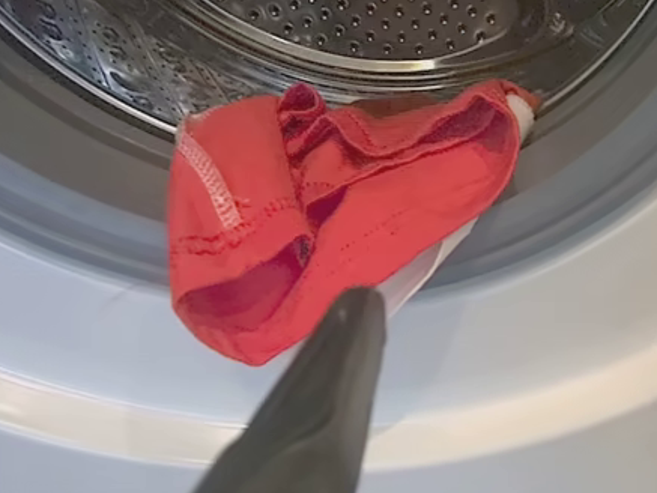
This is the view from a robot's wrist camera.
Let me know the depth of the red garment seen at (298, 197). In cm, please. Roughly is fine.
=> 26 centimetres
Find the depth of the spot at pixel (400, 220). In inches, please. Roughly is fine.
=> 10 inches
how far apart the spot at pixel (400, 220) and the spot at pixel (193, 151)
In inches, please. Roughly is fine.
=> 3 inches
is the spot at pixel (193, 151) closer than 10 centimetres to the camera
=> no
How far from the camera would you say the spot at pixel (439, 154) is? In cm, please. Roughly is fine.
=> 27 centimetres
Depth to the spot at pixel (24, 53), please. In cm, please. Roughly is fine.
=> 32 centimetres
